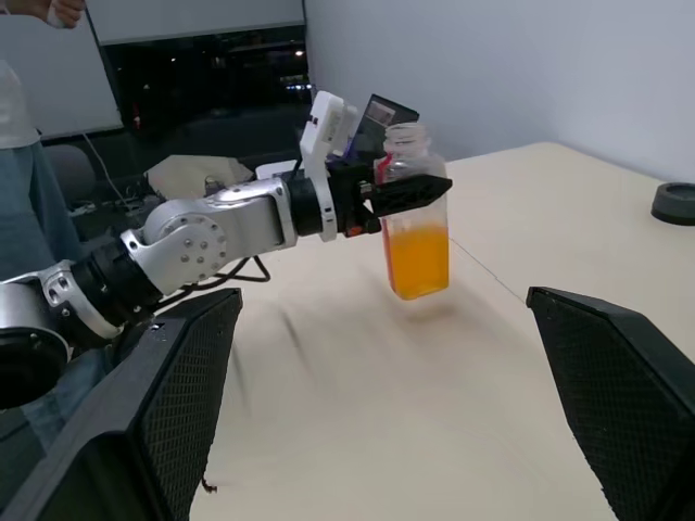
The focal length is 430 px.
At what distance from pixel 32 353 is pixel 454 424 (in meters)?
0.301

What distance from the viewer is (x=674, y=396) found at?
0.061m

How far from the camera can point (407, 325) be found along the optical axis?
0.433m

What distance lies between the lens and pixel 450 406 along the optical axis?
345mm

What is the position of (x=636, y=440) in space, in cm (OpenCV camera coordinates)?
(4.6, 2.8, 6.7)

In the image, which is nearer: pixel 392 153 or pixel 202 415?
pixel 202 415

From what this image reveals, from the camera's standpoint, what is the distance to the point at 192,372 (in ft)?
0.240

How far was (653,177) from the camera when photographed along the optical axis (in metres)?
0.700

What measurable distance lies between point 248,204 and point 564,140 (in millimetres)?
769

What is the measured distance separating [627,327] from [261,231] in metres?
0.289

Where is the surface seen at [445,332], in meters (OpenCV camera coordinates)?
(0.101, 0.071, 0.420)

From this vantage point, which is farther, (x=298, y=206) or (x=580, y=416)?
(x=298, y=206)

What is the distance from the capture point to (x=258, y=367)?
39.4 cm

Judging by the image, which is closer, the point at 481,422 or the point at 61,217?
the point at 481,422

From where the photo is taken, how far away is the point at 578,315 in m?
0.083

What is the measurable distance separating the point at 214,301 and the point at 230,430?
11.12 inches

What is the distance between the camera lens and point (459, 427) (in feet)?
1.077
